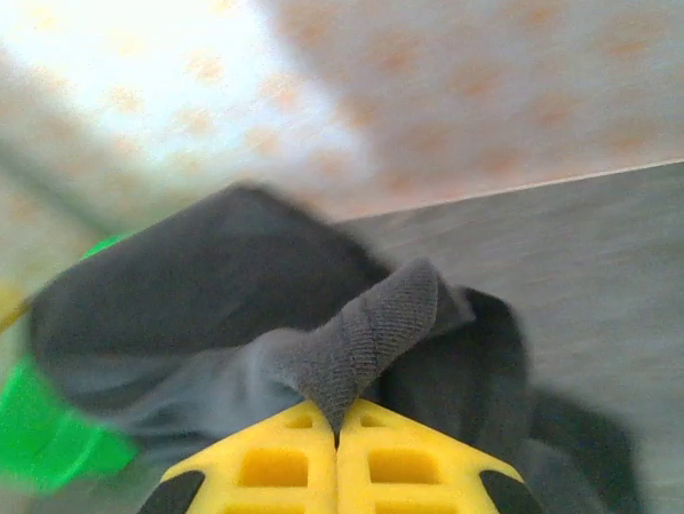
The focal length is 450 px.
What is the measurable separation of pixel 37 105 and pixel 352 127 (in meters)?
0.45

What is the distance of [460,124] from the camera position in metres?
0.53

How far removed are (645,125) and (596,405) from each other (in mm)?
309

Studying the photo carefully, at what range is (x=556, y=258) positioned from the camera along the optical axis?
496mm

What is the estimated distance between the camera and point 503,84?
475 mm

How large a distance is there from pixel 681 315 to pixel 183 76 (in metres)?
0.59

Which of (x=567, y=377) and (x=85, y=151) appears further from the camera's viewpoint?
(x=85, y=151)

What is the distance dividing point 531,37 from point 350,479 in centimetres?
47.6

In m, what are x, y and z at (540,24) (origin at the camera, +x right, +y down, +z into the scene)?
(0.187, -0.219, 0.416)

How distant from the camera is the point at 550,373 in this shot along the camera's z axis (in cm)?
43.5

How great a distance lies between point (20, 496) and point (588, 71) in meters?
0.97

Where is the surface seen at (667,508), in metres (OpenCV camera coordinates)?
(0.252, 0.195, 0.348)

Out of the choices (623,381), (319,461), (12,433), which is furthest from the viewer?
(12,433)

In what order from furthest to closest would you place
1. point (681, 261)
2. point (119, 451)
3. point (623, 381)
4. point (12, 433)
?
point (12, 433)
point (119, 451)
point (681, 261)
point (623, 381)

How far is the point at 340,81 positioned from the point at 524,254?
0.29 m

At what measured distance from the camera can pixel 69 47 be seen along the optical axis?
0.53m

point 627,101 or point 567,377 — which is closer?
point 567,377

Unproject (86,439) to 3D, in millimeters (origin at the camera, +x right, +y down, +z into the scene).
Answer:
(-387, 275, 671)

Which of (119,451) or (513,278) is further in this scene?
(119,451)

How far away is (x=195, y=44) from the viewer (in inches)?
19.48

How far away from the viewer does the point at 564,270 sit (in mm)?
484

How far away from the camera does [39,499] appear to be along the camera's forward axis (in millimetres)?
650

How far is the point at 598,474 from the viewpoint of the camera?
366 mm
